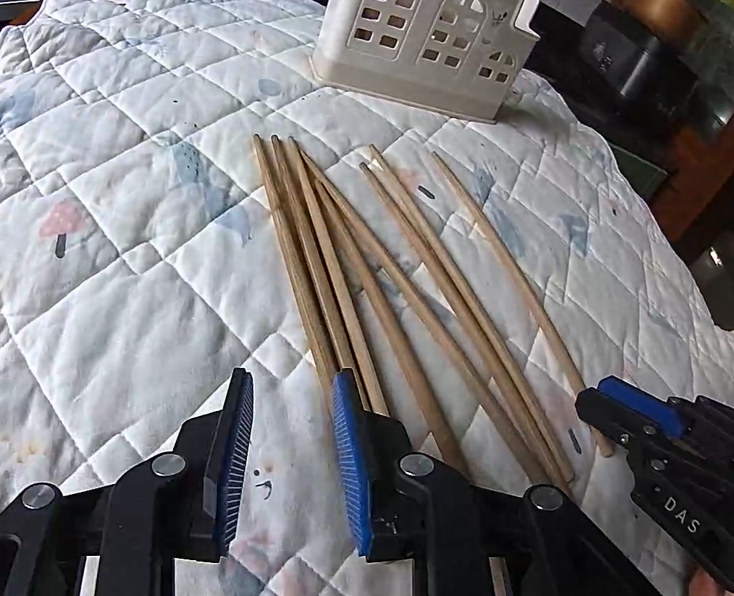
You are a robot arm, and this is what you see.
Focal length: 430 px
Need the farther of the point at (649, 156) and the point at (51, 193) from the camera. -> point at (649, 156)
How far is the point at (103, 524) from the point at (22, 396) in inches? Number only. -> 4.0
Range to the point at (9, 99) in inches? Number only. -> 8.0
